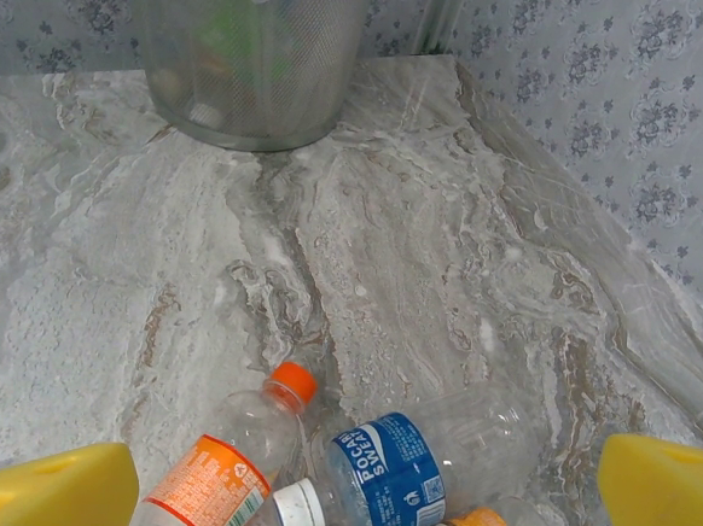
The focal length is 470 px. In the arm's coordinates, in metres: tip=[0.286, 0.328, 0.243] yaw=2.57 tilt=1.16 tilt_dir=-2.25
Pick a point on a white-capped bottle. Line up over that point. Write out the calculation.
White-capped bottle: at (391, 477)
Spot straight below the gripper: below the image
Error right in the image ~ 0.052 m
Error up in the image ~ 0.050 m
Image right, in the arm's axes = (cos(yaw), sin(yaw)) = (cos(2.57), sin(2.57)) = (-0.841, 0.541)
Image up, in the arm's axes = (-sin(yaw), cos(yaw)) = (-0.541, -0.841)
Move = error right * image right + error up * image up = 0.052 * (-0.841, 0.541) + 0.050 * (-0.541, -0.841) = (-0.071, -0.014) m
Goal = tip + move = (0.286, 0.328) + (-0.071, -0.014) = (0.215, 0.314) m
Length of the move = sqrt((-0.071)**2 + (-0.014)**2) = 0.072 m
Lined up to begin with (within 0.02 m)? 0.072 >= 0.02, so no
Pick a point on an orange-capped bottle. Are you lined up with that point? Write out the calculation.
Orange-capped bottle: at (211, 477)
Spot straight below the gripper: below the image
Error right in the image ~ -0.041 m
Error up in the image ~ 0.046 m
Image right, in the arm's axes = (cos(yaw), sin(yaw)) = (cos(2.57), sin(2.57)) = (-0.841, 0.541)
Image up, in the arm's axes = (-sin(yaw), cos(yaw)) = (-0.541, -0.841)
Move = error right * image right + error up * image up = -0.041 * (-0.841, 0.541) + 0.046 * (-0.541, -0.841) = (0.010, -0.061) m
Goal = tip + move = (0.286, 0.328) + (0.010, -0.061) = (0.296, 0.267) m
Length of the move = sqrt(0.010**2 + (-0.061)**2) = 0.062 m
Lined up (within 0.02 m)? 0.062 >= 0.02, so no
